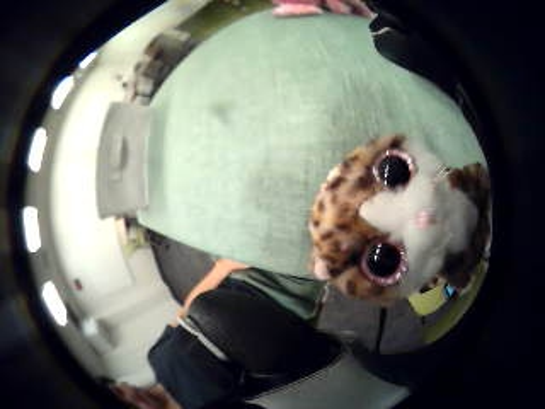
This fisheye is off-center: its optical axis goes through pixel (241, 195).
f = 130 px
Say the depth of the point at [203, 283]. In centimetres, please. Estimated at 41.1 cm.
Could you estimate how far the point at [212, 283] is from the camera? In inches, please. Somewhere near 15.6 in.
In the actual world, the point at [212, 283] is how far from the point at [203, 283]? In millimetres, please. Close to 41 mm.
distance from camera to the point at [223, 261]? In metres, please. 0.407 m, roughly.
